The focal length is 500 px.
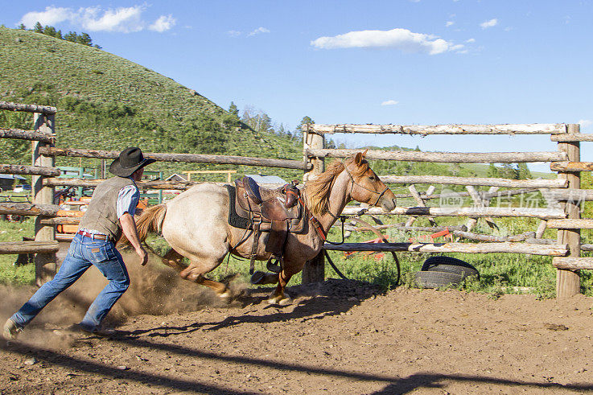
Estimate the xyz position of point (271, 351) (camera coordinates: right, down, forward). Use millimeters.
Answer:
(-237, 1471, 4715)

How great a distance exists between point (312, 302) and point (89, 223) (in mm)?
3325

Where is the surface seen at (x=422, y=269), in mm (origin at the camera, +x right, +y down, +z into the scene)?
(1970, 1129, 7731)

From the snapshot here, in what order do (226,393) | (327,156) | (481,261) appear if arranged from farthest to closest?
(481,261) > (327,156) > (226,393)

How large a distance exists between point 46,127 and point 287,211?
11.1 ft

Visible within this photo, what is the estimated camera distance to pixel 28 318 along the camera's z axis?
4517 millimetres

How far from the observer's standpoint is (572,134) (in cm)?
665

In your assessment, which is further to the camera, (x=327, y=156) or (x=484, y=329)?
(x=327, y=156)

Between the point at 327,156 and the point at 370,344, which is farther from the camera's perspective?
the point at 327,156

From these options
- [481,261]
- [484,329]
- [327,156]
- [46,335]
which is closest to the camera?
[46,335]

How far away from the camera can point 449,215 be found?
276 inches

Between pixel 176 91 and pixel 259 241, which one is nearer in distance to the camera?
pixel 259 241

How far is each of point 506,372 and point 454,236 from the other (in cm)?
841

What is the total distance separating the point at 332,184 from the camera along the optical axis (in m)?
6.41

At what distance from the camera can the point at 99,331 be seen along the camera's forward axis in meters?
4.75

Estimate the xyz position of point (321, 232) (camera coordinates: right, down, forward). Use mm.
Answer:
(313, 434, 6212)

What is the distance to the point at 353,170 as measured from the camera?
639 centimetres

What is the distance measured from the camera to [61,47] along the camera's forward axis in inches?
3129

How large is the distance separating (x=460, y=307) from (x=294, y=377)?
3.24 m

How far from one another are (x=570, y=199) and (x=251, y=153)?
5133 cm

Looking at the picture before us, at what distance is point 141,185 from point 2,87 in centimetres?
6209

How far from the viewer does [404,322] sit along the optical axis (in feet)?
19.2

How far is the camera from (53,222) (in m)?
6.35
